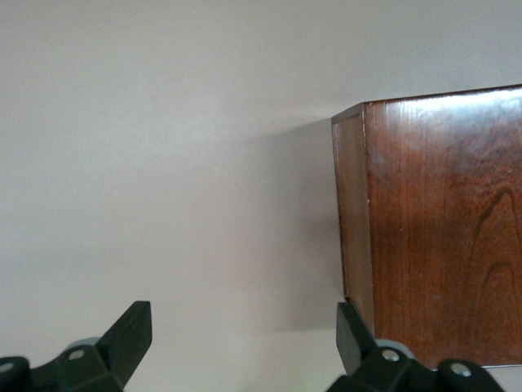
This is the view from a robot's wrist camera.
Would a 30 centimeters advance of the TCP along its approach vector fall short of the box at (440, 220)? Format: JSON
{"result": false}
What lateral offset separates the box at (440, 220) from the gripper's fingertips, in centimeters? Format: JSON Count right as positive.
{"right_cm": 21.9}
